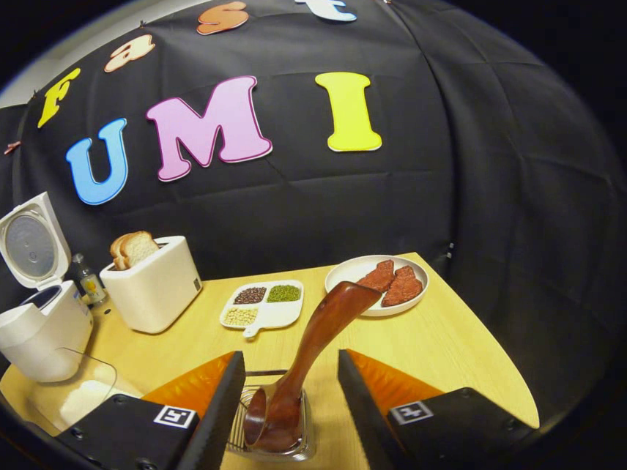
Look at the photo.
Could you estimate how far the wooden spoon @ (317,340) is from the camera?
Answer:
roughly 13.1 cm
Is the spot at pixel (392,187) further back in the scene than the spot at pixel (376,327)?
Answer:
yep
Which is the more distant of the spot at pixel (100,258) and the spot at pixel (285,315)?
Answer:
the spot at pixel (100,258)
